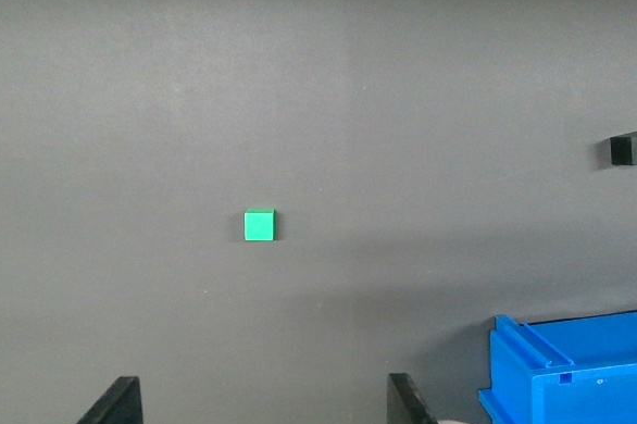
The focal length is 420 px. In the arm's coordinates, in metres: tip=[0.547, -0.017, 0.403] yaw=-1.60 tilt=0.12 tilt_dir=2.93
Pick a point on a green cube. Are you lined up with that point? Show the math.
Green cube: pixel (259, 217)
Where the gripper would land: (291, 227)
Gap right in the image ≈ -0.039 m
Gap up in the image ≈ 0.018 m
Image right, in the arm's axes = (cos(yaw), sin(yaw)) = (cos(-1.60), sin(-1.60)) = (-0.029, -1.000)
Image up, in the arm's axes = (-sin(yaw), cos(yaw)) = (1.000, -0.029)
Move = gap right × image right + gap up × image up = -0.039 × (-0.029, -1.000) + 0.018 × (1.000, -0.029) = (0.019, 0.038) m
Goal = tip + move = (0.547, -0.017) + (0.019, 0.038) = (0.566, 0.021) m
Distance to move = √(0.019² + 0.038²) = 0.042 m
Lined up (within 0.02 m)? 0.042 ≥ 0.02, so no
